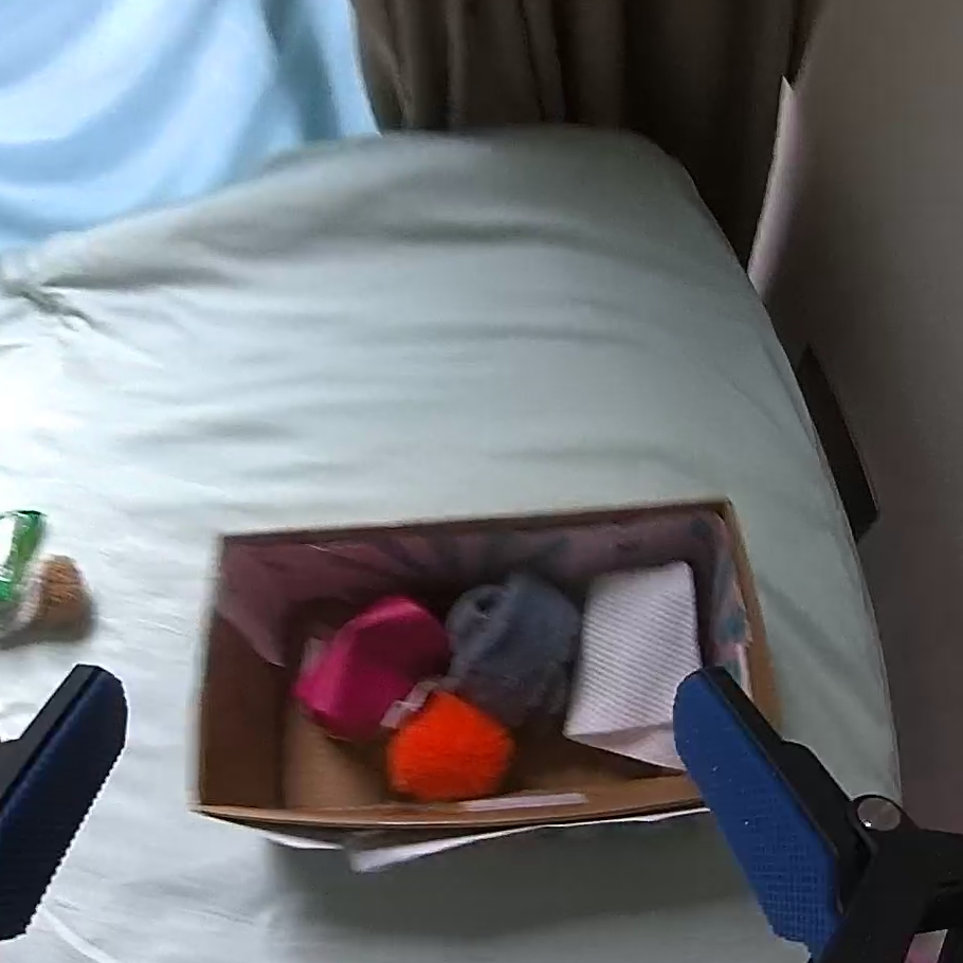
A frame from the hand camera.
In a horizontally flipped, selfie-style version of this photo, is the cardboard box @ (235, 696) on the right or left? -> right
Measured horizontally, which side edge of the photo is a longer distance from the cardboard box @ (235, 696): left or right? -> right
